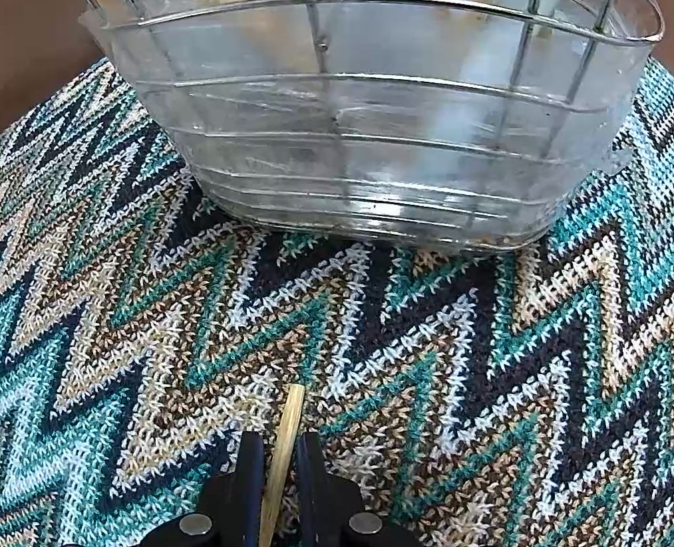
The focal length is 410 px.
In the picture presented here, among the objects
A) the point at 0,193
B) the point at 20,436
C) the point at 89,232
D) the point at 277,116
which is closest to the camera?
the point at 277,116

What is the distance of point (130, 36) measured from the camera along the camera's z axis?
0.067 meters

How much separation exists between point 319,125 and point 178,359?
0.085 meters

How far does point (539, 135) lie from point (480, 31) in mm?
27

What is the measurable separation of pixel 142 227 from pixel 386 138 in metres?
0.106

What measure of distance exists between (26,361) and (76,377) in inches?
1.18

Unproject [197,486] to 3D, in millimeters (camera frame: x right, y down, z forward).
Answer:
(-40, 62, 104)

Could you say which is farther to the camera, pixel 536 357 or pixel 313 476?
pixel 536 357

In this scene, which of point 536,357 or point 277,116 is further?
point 536,357

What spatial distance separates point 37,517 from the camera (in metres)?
0.099

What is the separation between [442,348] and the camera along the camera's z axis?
0.388 feet

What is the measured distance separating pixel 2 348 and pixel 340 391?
14.4cm

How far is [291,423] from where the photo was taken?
108mm

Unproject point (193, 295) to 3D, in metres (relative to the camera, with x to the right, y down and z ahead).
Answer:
(-0.048, 0.007, 0.132)

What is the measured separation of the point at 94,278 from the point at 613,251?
0.646 feet

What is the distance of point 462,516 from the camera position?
0.318 ft

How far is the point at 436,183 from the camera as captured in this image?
9.5cm

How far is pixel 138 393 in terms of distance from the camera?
0.118 metres

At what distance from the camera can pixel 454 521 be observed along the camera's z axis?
9.6 centimetres

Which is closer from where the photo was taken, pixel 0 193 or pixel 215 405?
pixel 215 405

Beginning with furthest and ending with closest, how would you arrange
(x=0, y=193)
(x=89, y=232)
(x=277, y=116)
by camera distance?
(x=0, y=193), (x=89, y=232), (x=277, y=116)

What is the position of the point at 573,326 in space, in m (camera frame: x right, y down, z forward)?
(0.078, 0.014, 0.118)

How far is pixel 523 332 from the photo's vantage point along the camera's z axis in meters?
0.118
